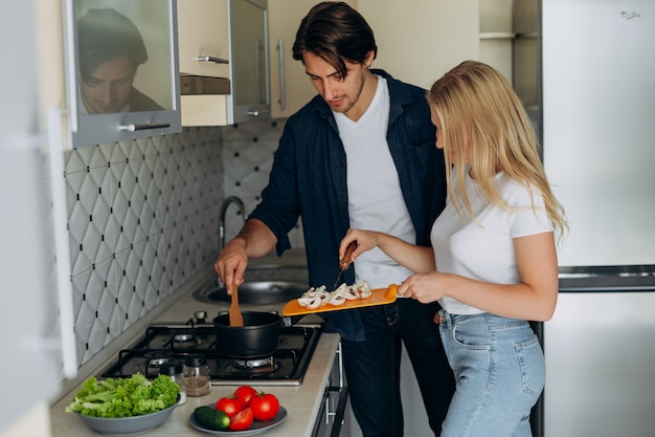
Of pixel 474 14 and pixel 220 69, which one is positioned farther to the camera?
pixel 474 14

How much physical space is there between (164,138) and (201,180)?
0.45 m

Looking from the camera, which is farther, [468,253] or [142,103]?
[468,253]

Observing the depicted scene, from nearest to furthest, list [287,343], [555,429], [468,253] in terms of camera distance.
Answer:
1. [468,253]
2. [287,343]
3. [555,429]

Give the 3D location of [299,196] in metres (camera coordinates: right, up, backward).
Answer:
(-0.08, 0.06, -2.49)

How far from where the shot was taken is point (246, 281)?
315 centimetres

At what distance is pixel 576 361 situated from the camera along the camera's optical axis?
2693 millimetres

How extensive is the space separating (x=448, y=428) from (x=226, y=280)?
0.66 m

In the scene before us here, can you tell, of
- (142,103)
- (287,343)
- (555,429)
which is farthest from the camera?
(555,429)

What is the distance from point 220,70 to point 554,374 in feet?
4.64

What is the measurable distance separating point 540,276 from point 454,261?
0.22m

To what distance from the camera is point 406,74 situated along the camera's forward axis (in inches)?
112

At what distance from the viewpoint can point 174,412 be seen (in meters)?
1.76

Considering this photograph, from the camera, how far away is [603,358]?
269 centimetres

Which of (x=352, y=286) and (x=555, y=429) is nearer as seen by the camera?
(x=352, y=286)

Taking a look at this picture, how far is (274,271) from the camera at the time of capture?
3271 mm

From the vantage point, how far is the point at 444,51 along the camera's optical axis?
2.82 metres

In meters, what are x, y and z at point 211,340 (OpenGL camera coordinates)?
(-0.31, -0.33, -2.33)

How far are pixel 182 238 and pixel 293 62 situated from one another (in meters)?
0.72

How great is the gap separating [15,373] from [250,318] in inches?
57.7

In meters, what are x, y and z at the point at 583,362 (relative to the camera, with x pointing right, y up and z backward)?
(0.80, -0.45, -2.70)

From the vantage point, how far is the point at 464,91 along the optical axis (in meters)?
1.88

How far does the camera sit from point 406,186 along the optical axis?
92.2 inches
